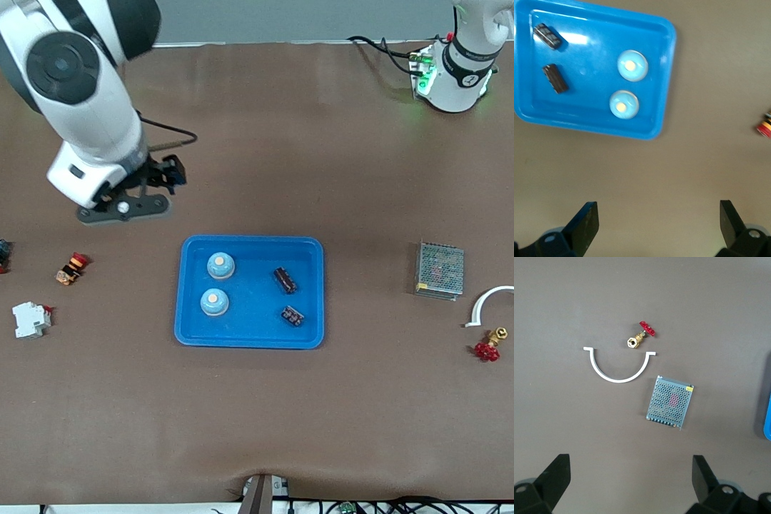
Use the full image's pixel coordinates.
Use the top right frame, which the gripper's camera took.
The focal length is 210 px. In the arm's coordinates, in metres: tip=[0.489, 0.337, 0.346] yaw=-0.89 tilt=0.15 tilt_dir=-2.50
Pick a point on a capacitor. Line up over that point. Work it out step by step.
Capacitor: pixel (555, 78)
Where the gripper would land: (667, 116)
Gap right in the image ≈ -0.242 m
Gap up in the image ≈ 0.093 m
Image right, in the arm's axes = (cos(yaw), sin(yaw)) = (cos(-0.89), sin(-0.89)) = (0.629, -0.777)
Image up, in the arm's axes = (-sin(yaw), cos(yaw)) = (0.777, 0.629)
Move = gap right * image right + gap up * image up = -0.242 * (0.629, -0.777) + 0.093 * (0.777, 0.629) = (-0.080, 0.247) m
New position = tip + move = (0.489, 0.337) + (-0.080, 0.247) = (0.409, 0.584) m
Distance to move = sqrt((-0.080)^2 + 0.247^2) = 0.260 m
Lined up before moving (within 0.02 m)? 0.260 >= 0.02, so no
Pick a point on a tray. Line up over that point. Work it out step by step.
Tray: pixel (669, 64)
Where the gripper would land: (667, 116)
Gap right in the image ≈ 0.007 m
Gap up in the image ≈ 0.119 m
Image right, in the arm's axes = (cos(yaw), sin(yaw)) = (cos(-0.89), sin(-0.89)) = (0.629, -0.777)
Image up, in the arm's axes = (-sin(yaw), cos(yaw)) = (0.777, 0.629)
Move = gap right * image right + gap up * image up = 0.007 * (0.629, -0.777) + 0.119 * (0.777, 0.629) = (0.097, 0.069) m
New position = tip + move = (0.489, 0.337) + (0.097, 0.069) = (0.586, 0.406) m
Distance to move = sqrt(0.097^2 + 0.069^2) = 0.119 m
Lined up before moving (within 0.02 m)? 0.119 >= 0.02, so no
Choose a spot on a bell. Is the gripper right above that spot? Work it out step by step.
Bell: pixel (632, 64)
Where the gripper would land: (667, 116)
Gap right in the image ≈ -0.070 m
Gap up in the image ≈ 0.121 m
Image right, in the arm's axes = (cos(yaw), sin(yaw)) = (cos(-0.89), sin(-0.89)) = (0.629, -0.777)
Image up, in the arm's axes = (-sin(yaw), cos(yaw)) = (0.777, 0.629)
Move = gap right * image right + gap up * image up = -0.070 * (0.629, -0.777) + 0.121 * (0.777, 0.629) = (0.050, 0.130) m
New position = tip + move = (0.489, 0.337) + (0.050, 0.130) = (0.539, 0.467) m
Distance to move = sqrt(0.050^2 + 0.130^2) = 0.139 m
Lined up (within 0.02 m)? 0.139 >= 0.02, so no
